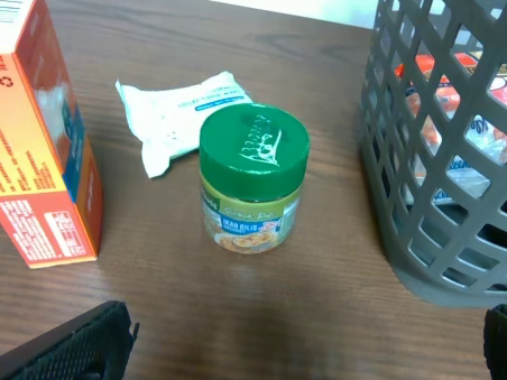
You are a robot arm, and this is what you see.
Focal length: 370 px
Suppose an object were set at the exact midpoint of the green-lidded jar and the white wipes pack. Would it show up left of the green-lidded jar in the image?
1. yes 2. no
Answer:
1
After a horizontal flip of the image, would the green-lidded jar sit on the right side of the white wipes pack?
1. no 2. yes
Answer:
1
